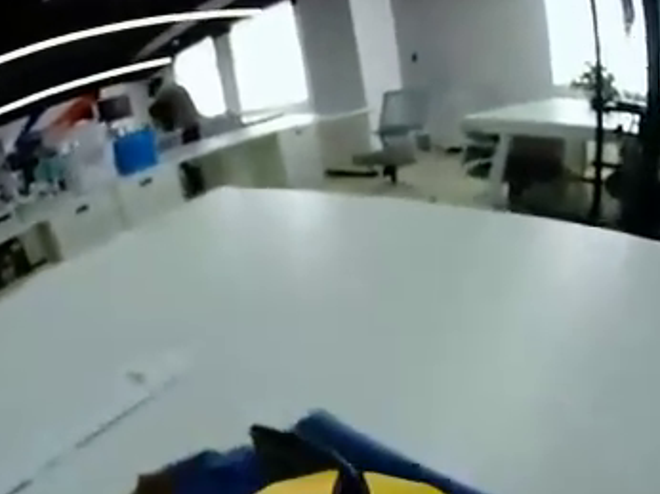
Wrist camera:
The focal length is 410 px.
The photo places the worktop located at x=481, y=311 at a depth of 32 centimetres.
From the lens, the surface at x=367, y=155 is about 312 centimetres away.
Between the surface at x=462, y=267 and the surface at x=144, y=258, the object deeper in the scene is the surface at x=144, y=258.
The camera sees the surface at x=340, y=170 at a depth of 342 centimetres.
